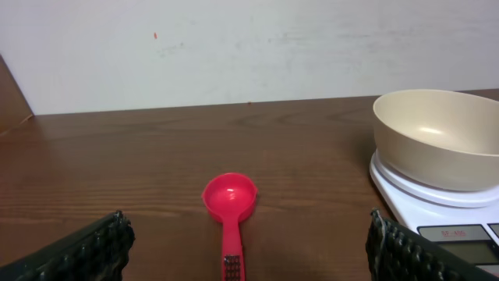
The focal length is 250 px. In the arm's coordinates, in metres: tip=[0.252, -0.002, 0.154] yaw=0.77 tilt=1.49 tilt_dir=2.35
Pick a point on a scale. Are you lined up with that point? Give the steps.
Scale: pixel (453, 217)
Going straight down, the gripper lands: below the image
Offset right in the image ≈ 0.208 m
Offset up in the image ≈ 0.124 m
Image right, in the arm's axes = (cos(yaw), sin(yaw)) = (cos(0.77), sin(0.77)) = (0.718, 0.696)
Image up, in the arm's axes = (-sin(yaw), cos(yaw)) = (-0.696, 0.718)
Move = offset right · image right + offset up · image up = 0.208 · (0.718, 0.696) + 0.124 · (-0.696, 0.718) = (0.063, 0.234) m
Target = tip + move = (0.252, -0.002) + (0.063, 0.234) = (0.315, 0.232) m
Length of the move = √(0.063² + 0.234²) = 0.242 m
Lined up (within 0.02 m)? 0.242 ≥ 0.02, so no
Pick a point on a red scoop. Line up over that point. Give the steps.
Red scoop: pixel (229, 194)
Going straight down, the gripper lands: below the image
Offset right in the image ≈ -0.038 m
Offset up in the image ≈ 0.185 m
Image right, in the arm's axes = (cos(yaw), sin(yaw)) = (cos(0.77), sin(0.77)) = (0.718, 0.696)
Image up, in the arm's axes = (-sin(yaw), cos(yaw)) = (-0.696, 0.718)
Move = offset right · image right + offset up · image up = -0.038 · (0.718, 0.696) + 0.185 · (-0.696, 0.718) = (-0.156, 0.106) m
Target = tip + move = (0.252, -0.002) + (-0.156, 0.106) = (0.096, 0.104) m
Length of the move = √((-0.156)² + 0.106²) = 0.189 m
Lined up before moving (within 0.02 m)? 0.189 ≥ 0.02, so no
